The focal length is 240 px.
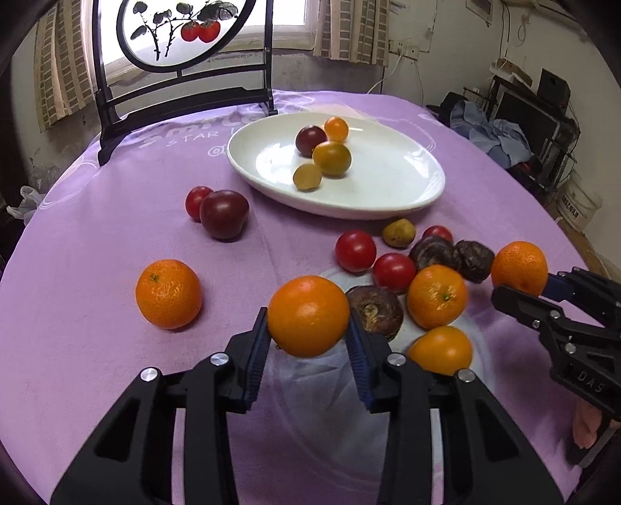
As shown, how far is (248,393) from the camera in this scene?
0.07 meters

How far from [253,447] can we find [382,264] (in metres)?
0.14

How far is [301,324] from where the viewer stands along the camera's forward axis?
0.09 metres

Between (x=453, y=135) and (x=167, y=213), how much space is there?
0.56 meters

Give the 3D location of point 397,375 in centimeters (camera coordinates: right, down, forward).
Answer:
(3.0, 4.0, 6.9)

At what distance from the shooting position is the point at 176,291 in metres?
0.12

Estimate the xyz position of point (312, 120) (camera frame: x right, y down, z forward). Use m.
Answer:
(0.009, -0.211, 0.329)

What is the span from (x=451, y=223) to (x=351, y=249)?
14.6 cm

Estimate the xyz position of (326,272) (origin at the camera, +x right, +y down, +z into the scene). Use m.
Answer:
(0.014, 0.012, 0.176)

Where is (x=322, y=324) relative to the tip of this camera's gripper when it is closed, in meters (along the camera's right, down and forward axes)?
(0.007, -0.007, -0.035)

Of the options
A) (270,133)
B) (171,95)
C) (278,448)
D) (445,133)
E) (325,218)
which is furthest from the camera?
(171,95)

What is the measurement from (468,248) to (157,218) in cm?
29.2

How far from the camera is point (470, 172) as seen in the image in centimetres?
31.2

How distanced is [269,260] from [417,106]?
0.65 metres

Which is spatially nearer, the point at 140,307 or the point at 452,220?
the point at 140,307

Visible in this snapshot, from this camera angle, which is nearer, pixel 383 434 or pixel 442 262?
pixel 383 434

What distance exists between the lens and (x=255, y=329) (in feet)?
0.32

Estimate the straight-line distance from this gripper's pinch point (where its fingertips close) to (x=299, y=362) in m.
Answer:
0.03

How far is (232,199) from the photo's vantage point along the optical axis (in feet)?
0.58

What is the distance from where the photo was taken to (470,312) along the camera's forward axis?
6.18 inches

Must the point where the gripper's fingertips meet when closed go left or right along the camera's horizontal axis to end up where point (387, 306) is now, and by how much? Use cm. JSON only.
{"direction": "right", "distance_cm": 4.9}

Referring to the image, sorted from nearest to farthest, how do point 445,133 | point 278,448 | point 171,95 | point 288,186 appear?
point 278,448, point 288,186, point 445,133, point 171,95

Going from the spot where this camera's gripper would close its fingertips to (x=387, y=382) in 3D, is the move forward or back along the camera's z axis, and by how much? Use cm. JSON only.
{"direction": "back", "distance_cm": 6.1}

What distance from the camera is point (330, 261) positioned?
183 mm

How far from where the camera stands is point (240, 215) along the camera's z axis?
180 mm

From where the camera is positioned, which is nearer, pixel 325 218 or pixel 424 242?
pixel 424 242

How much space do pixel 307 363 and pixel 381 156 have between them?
0.28m
